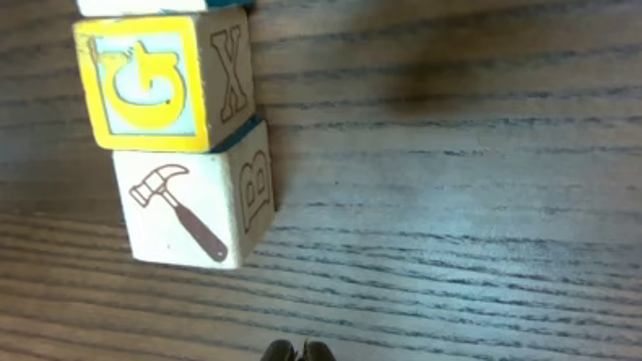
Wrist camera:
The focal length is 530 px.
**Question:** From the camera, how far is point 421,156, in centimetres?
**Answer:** 13.7 cm or so.

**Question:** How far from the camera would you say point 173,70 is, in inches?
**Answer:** It's 4.4 in away.

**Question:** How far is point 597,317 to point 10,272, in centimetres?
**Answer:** Estimated: 19.6 cm.

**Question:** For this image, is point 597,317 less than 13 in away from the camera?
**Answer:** Yep.

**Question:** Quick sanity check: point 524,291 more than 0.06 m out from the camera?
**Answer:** Yep.

